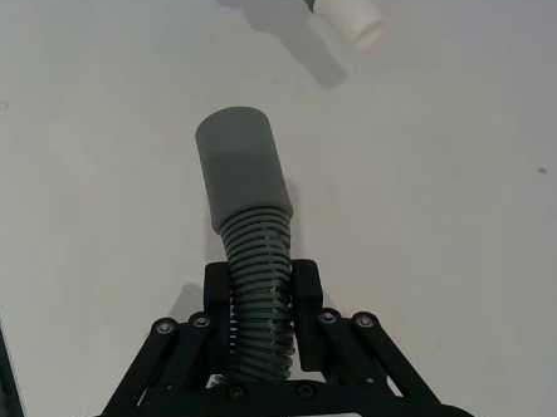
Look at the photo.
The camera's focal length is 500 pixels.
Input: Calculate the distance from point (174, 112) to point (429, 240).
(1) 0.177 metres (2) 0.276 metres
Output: 1
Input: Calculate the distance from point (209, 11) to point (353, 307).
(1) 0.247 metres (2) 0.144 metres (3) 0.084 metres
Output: 1
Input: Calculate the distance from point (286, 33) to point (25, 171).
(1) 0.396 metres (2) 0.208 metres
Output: 2
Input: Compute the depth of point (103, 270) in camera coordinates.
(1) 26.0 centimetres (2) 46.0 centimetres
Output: 1
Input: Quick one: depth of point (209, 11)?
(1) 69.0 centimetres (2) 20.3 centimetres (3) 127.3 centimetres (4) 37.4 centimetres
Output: 4
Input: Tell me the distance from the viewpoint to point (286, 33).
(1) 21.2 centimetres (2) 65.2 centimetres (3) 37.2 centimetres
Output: 3
